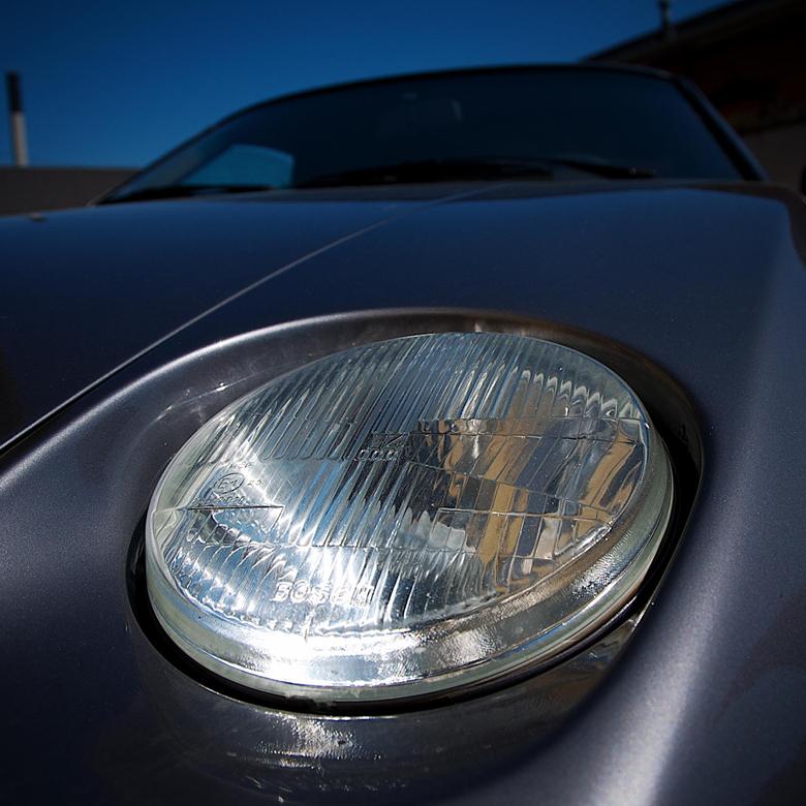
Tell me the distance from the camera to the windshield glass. Approximately 209 cm.
